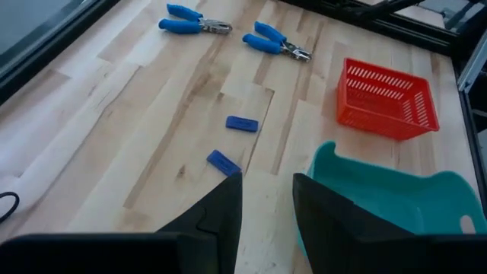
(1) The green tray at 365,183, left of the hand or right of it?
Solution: Right.
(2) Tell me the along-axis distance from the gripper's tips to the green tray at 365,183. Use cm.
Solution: Around 21.4 centimetres.
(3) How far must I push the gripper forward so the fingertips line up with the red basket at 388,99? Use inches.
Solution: Around 14.2 inches.
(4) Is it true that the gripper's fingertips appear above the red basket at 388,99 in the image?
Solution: No.
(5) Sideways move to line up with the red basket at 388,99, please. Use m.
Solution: 0.256 metres right.
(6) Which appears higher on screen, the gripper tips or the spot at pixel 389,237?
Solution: The gripper tips.
